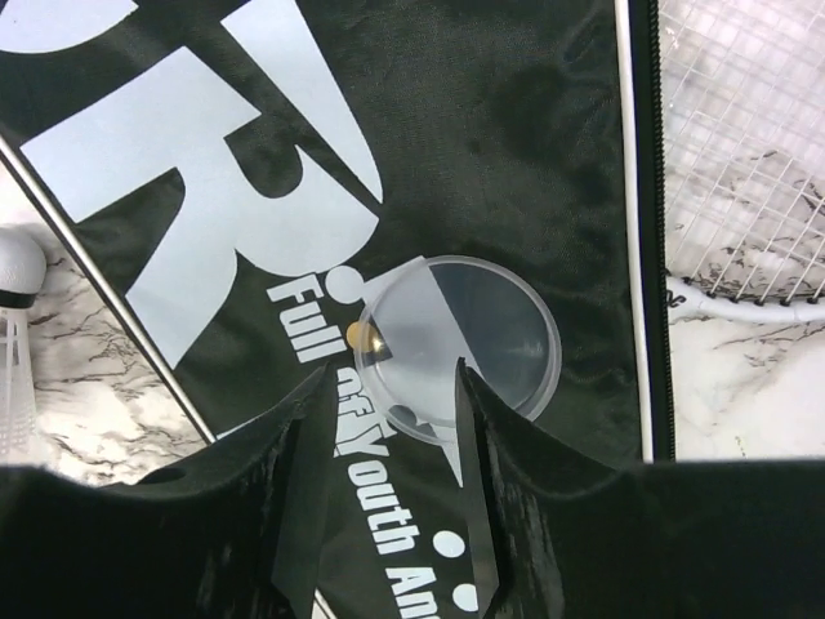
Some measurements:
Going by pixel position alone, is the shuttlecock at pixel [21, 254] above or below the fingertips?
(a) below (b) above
b

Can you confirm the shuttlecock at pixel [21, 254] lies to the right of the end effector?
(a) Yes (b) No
b

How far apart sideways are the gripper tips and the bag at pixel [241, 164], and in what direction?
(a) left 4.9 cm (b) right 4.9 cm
a

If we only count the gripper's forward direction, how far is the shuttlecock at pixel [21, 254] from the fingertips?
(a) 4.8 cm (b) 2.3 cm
a

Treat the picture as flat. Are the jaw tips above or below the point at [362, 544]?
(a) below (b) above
b

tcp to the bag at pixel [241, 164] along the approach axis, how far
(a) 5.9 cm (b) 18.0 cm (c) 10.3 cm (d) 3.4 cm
a

